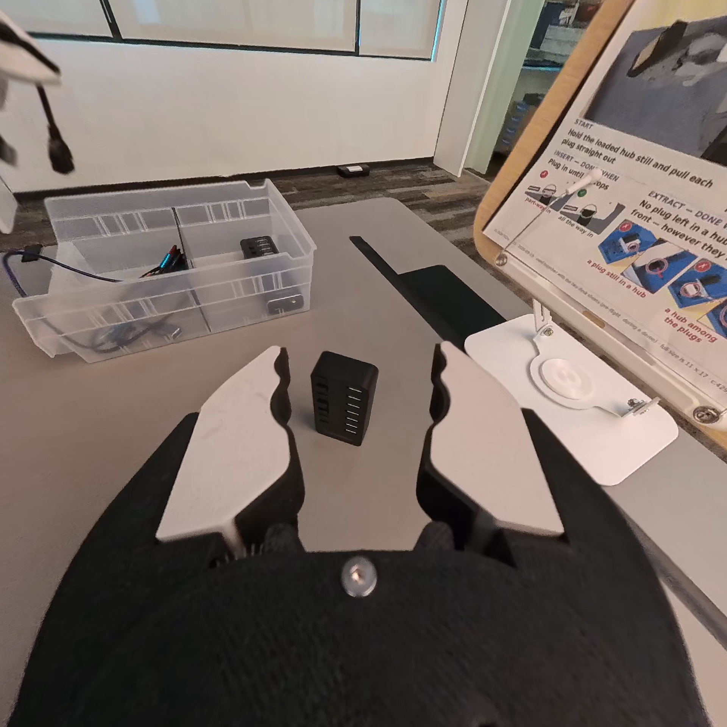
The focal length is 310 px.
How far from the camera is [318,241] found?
562 mm

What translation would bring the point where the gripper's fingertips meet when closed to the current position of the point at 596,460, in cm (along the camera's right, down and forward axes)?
(24.6, 11.0, 17.7)

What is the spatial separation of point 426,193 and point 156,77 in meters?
1.997

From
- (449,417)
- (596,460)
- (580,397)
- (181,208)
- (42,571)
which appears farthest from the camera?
(181,208)

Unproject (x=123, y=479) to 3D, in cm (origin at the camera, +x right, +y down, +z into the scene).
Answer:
(-21.5, 10.4, 27.3)

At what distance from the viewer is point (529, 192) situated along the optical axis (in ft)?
0.948

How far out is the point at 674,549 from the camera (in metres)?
0.275

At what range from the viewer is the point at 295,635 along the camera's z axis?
0.044 metres

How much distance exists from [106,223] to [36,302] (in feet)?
0.683

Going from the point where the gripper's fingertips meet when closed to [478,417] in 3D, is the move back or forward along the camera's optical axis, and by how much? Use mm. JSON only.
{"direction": "back", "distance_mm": 58}

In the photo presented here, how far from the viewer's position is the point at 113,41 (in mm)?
1727

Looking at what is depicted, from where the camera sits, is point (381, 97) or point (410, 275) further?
point (381, 97)

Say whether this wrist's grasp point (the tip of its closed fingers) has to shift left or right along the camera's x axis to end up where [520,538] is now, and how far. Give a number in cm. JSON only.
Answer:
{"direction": "right", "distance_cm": 3.2}

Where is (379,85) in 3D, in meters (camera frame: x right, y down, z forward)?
(0.128, -2.267, 2.483)

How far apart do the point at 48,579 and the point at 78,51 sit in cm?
272.9

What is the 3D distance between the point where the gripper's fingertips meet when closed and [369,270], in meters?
0.399

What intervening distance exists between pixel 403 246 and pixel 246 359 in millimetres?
364

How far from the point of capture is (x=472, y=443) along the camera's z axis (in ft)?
0.260

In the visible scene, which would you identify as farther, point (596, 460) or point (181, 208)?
point (181, 208)

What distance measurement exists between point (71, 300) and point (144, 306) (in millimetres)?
55

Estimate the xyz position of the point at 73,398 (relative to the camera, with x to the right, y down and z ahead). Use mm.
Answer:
(-304, 37, 320)

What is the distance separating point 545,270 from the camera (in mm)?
276

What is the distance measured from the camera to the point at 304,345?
0.395 m

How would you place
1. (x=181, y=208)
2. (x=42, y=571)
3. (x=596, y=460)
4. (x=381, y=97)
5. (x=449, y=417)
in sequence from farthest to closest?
1. (x=381, y=97)
2. (x=181, y=208)
3. (x=596, y=460)
4. (x=42, y=571)
5. (x=449, y=417)

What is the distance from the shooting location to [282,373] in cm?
12.3

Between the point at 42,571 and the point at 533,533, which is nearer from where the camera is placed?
the point at 533,533

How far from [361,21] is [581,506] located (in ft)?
10.786
